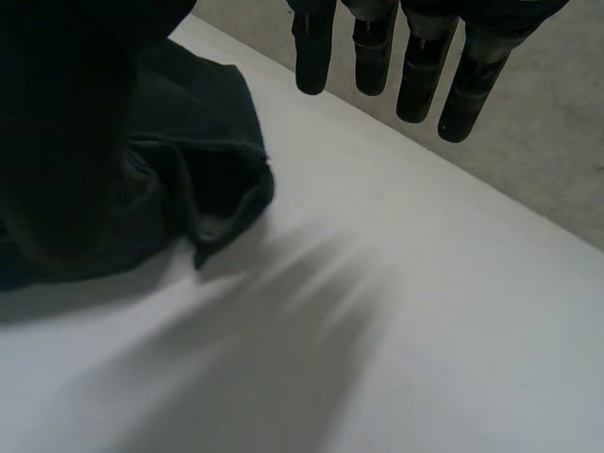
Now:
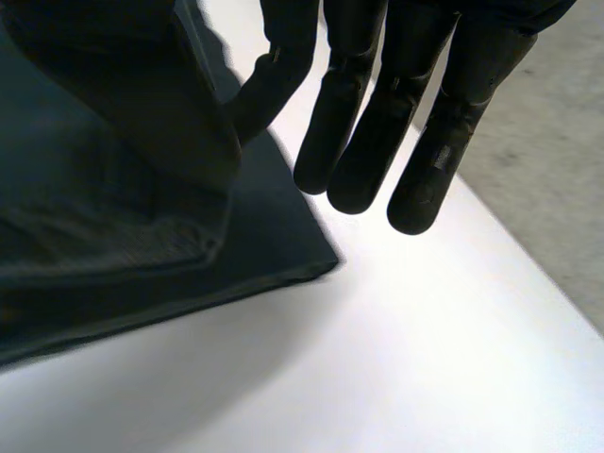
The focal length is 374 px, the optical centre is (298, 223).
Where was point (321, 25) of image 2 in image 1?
[275, 61]
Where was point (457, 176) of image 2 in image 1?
[432, 153]
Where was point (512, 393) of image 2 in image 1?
[551, 296]
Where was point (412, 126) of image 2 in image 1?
[381, 123]
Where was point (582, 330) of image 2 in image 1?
[582, 247]
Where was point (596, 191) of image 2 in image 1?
[550, 129]
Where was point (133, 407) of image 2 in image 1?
[294, 341]
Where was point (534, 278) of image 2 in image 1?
[527, 217]
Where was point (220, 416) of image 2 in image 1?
[355, 339]
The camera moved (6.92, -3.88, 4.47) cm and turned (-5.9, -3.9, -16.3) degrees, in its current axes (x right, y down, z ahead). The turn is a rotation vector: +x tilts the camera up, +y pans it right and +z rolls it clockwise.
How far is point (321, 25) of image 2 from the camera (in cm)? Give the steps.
Match in image 1: (275, 61)
Lens distortion: small
Corrected for the turn = (275, 61) rotated by (5.9, 3.9, 16.3) degrees = (354, 17)
Shift in x = 354 - 321 = 33 px
Pixels from centre = 354 - 298 = 56 px
Depth = (focal length * move right - pixels from centre * move ahead) / shift = (374 * 6.92 - 56 * 4.47) / 33 = (2588.08 - 250.32) / 33 = 2337.76 / 33 = 70.8 cm
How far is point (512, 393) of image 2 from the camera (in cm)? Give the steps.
Match in image 1: (551, 296)
Lens distortion: small
Corrected for the turn = (551, 296) rotated by (5.9, 3.9, 16.3) degrees = (556, 332)
Shift in y = 332 - 393 = -61 px
Pixels from centre = 332 - 223 = 109 px
Depth = (focal length * move down - pixels from centre * move ahead) / shift = (374 * (-3.88) - 109 * 4.47) / (-61) = (-1451.12 - 487.23) / (-61) = -1938.35 / (-61) = 31.8 cm
